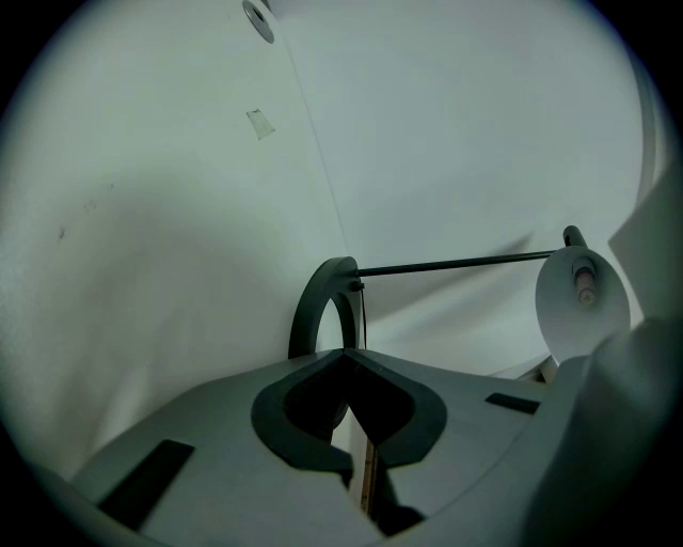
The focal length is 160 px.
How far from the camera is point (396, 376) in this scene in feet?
0.202

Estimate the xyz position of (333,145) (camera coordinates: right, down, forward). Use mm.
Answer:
(-11, -183, 199)

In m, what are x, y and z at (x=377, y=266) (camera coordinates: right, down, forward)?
(0.071, -0.010, 0.311)

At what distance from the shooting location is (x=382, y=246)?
28.6 cm

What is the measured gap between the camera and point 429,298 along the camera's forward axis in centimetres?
33.9

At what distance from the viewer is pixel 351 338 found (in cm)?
20.7

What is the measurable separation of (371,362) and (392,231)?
9.26 inches

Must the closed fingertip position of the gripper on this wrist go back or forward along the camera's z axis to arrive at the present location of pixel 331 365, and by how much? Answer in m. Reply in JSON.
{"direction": "back", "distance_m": 0.026}

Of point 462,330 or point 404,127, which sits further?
point 462,330

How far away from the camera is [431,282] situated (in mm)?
314

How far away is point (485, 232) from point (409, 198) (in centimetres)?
16.8

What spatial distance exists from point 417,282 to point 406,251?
0.080 metres

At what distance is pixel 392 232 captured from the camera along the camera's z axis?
0.269m

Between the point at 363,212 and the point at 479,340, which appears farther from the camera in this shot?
the point at 479,340

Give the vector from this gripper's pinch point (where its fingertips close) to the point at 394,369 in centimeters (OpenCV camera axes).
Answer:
(1.7, -0.7, -4.2)

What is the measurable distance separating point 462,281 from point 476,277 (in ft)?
0.113

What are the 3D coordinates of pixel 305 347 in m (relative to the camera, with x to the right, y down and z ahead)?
(-0.023, 0.049, 0.097)

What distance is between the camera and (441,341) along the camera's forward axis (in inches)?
15.90

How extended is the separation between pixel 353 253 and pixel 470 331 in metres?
0.431

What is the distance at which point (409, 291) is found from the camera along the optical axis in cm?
33.3

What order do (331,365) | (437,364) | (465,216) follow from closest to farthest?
(331,365), (465,216), (437,364)

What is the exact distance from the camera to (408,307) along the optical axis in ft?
1.180

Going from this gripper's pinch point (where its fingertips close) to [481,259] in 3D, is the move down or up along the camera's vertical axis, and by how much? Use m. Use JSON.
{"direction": "up", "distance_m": 0.070}

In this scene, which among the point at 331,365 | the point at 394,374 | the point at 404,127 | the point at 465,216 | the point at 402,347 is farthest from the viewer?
the point at 402,347

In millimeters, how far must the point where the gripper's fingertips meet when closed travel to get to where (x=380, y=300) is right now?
259

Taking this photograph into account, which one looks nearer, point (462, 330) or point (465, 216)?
point (465, 216)

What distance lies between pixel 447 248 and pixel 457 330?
0.931 feet
